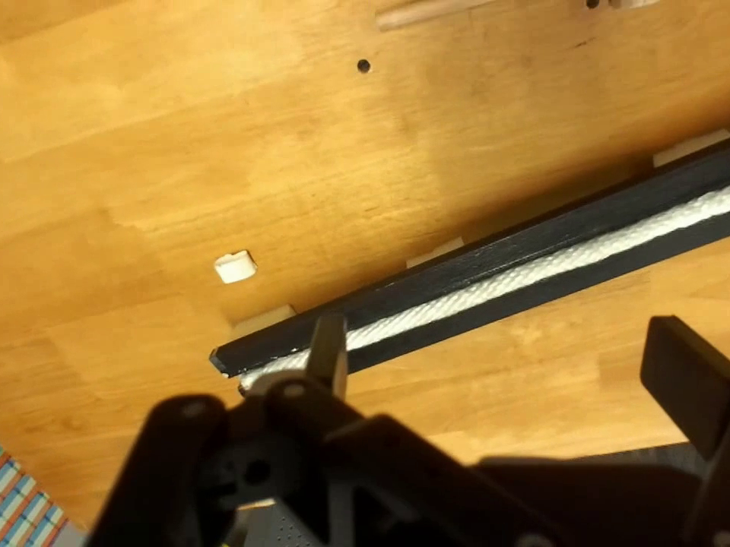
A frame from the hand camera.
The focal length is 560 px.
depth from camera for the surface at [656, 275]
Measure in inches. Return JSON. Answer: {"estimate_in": 18.6}
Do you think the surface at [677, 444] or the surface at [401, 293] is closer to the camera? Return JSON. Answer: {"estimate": "surface at [401, 293]"}
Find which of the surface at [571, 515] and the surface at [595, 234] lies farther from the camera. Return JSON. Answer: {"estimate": "surface at [595, 234]"}
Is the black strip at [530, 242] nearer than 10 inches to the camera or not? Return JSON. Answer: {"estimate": false}
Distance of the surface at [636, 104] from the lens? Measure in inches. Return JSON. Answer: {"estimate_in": 15.7}
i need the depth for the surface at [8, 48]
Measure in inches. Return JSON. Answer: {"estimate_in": 16.6}
